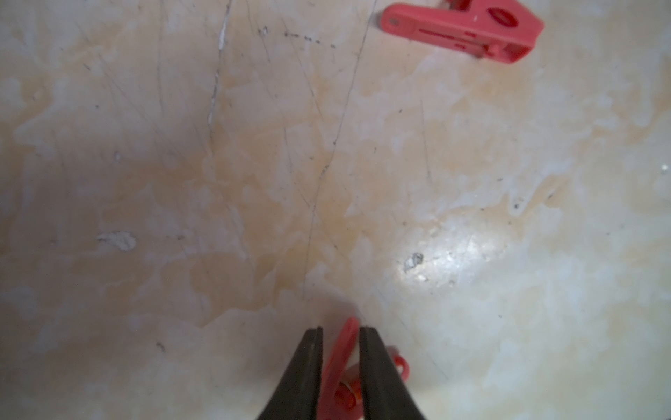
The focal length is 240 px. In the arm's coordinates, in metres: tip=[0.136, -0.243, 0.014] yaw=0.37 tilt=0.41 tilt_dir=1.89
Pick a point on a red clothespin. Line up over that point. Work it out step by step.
Red clothespin: at (341, 349)
Going straight down, the gripper lands at: (338, 333)
Offset right in the image ≈ 0.001 m
Offset up in the image ≈ -0.005 m
Image right, in the arm's axes = (cos(yaw), sin(yaw)) = (cos(0.37), sin(0.37)) = (0.932, 0.362)
Image up, in the arm's axes = (-sin(yaw), cos(yaw)) = (-0.362, 0.932)
Move = offset right × image right + offset up × image up = 0.001 × (0.932, 0.362) + (-0.005) × (-0.362, 0.932) = (0.003, -0.004) m
Goal = tip + move = (0.136, -0.243) + (0.003, -0.004) = (0.139, -0.247) m
Length of the move = √(0.003² + (-0.004)²) = 0.005 m
Lined up before the move (within 0.02 m)? 0.005 < 0.02, so yes
